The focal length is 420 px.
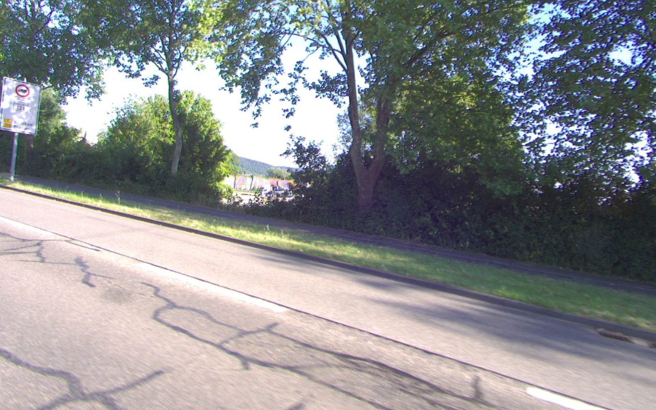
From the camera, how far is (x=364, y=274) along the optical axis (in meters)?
8.88

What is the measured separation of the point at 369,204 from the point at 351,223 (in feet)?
3.75

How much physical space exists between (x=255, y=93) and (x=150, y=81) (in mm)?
10087

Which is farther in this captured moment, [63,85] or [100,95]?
[100,95]

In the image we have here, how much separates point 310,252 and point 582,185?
36.0ft

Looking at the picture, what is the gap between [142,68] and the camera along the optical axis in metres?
24.2

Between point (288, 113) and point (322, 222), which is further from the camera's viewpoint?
point (322, 222)

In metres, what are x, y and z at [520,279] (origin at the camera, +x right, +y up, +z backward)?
(4.71, -1.74, -10.10)

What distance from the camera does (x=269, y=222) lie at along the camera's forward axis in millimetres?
17875

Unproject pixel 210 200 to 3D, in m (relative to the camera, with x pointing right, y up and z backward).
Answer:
(-5.95, 0.25, -21.85)

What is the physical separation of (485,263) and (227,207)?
42.5ft

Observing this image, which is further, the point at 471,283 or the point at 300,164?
the point at 300,164

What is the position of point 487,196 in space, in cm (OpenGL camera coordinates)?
(666, 36, -1727)

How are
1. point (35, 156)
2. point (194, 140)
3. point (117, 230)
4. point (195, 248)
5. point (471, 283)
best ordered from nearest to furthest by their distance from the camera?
point (471, 283)
point (195, 248)
point (117, 230)
point (194, 140)
point (35, 156)

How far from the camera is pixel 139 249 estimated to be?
27.7ft

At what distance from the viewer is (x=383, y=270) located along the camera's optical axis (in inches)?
350

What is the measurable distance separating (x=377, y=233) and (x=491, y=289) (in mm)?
9153

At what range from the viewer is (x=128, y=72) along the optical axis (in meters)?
23.9

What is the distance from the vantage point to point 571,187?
15241 millimetres

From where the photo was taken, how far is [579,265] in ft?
46.4

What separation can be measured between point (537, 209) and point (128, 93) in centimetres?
3279

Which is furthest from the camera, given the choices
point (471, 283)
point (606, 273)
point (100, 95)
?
point (100, 95)

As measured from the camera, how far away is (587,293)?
30.9 ft
